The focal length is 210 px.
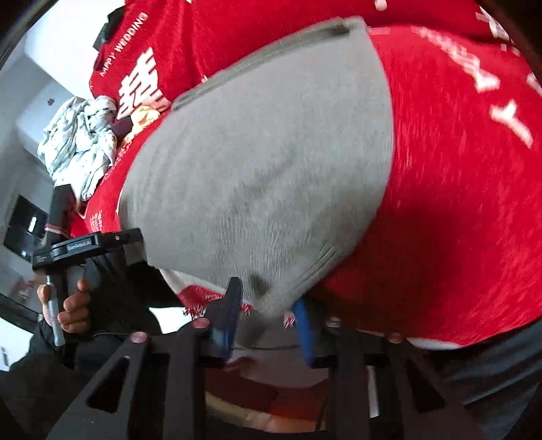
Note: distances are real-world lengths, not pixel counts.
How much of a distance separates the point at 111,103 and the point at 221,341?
3.714 feet

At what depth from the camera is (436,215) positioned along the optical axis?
71 millimetres

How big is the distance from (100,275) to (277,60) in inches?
18.15

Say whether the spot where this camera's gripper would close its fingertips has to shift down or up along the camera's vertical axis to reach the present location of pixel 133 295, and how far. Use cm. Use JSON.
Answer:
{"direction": "down", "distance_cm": 8.8}

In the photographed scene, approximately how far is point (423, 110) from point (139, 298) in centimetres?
47.2

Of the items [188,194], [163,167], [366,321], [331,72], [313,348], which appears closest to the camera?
[313,348]

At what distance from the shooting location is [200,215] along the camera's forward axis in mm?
158

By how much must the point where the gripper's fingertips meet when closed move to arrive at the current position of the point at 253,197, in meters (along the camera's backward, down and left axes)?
(-0.001, -0.058, 0.009)

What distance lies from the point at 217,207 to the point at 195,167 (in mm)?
60

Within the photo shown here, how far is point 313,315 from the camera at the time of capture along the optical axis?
0.088 meters

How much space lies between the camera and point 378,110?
0.094m

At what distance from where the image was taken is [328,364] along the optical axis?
2.56 inches

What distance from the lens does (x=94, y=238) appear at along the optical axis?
0.192 metres

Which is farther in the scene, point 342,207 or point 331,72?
point 331,72

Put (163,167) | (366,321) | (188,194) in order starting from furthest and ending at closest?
1. (163,167)
2. (188,194)
3. (366,321)

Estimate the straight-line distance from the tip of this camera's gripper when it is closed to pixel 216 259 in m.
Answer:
0.042

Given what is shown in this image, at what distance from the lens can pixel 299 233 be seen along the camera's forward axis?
0.107 metres

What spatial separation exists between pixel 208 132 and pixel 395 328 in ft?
0.723

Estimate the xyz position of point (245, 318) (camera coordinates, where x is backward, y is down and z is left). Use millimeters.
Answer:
(-120, 53, 12)

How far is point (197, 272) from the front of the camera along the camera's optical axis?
16.1 cm

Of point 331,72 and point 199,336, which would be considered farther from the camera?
point 331,72

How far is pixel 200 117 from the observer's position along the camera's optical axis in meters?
0.219

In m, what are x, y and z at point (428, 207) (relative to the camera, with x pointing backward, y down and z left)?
(-0.073, -0.011, -0.074)

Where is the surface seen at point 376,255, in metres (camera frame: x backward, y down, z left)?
(-0.087, 0.011, -0.052)

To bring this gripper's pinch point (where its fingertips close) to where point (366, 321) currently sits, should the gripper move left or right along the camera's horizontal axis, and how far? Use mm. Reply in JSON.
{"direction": "right", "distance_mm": 50}

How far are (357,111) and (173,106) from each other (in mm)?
414
